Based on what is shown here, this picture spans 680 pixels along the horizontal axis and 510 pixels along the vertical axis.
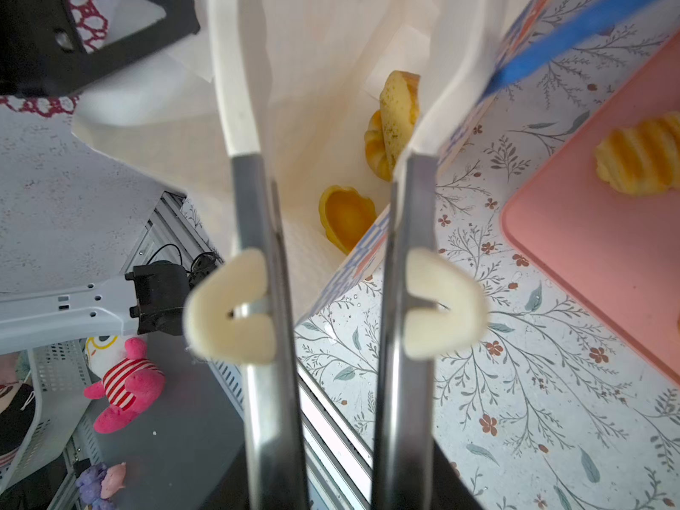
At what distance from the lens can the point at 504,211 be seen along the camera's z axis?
1.036 ft

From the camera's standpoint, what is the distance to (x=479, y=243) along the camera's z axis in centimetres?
33.3

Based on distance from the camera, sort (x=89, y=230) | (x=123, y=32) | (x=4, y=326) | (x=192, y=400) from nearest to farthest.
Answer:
(x=123, y=32) → (x=4, y=326) → (x=192, y=400) → (x=89, y=230)

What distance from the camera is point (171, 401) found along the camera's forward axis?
0.521m

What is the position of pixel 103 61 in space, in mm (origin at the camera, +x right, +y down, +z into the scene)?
(-117, -90, 139)

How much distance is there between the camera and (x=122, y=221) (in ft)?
2.025

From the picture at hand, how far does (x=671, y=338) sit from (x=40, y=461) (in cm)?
103.9

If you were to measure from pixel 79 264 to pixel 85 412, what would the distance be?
30.9cm

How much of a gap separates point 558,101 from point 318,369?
0.426 meters

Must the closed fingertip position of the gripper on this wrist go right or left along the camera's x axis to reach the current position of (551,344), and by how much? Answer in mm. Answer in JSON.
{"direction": "right", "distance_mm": 215}

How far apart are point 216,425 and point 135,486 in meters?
0.235

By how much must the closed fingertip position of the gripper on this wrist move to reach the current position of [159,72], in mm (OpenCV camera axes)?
(-105, -148, 69)

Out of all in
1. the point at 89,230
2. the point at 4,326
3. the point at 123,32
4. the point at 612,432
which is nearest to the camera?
the point at 123,32

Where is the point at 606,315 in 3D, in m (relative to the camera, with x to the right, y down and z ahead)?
(0.254, 0.053, 0.271)

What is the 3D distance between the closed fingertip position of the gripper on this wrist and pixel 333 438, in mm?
332

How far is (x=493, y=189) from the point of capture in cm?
33.4

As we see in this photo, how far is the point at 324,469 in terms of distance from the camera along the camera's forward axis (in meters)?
0.376

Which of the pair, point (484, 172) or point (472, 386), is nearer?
point (472, 386)

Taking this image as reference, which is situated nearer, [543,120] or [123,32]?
[123,32]

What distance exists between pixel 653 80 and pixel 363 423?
468mm

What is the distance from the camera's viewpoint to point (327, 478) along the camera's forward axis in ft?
1.222

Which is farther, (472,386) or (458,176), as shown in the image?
(458,176)

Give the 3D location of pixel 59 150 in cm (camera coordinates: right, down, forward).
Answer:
(-47.6, -16.7, 48.1)

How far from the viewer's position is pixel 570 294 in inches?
10.85

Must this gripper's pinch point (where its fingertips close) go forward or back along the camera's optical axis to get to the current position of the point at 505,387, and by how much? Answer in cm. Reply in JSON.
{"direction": "forward", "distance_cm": 20.6}

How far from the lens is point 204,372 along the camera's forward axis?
497 millimetres

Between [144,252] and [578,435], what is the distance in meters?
0.773
